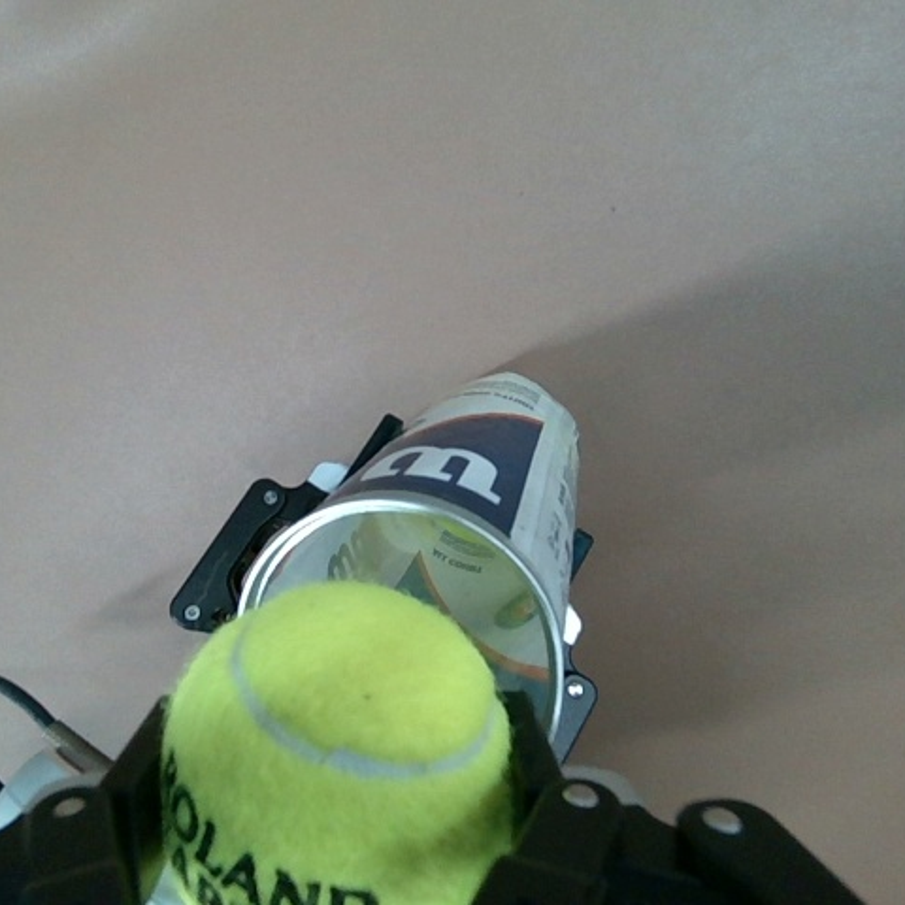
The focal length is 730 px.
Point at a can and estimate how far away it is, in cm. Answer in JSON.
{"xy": [457, 519], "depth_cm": 15.0}
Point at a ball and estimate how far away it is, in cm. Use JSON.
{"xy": [336, 740], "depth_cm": 11.3}
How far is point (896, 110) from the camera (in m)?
0.281
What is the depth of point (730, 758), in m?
0.365
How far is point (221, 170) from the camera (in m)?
0.357
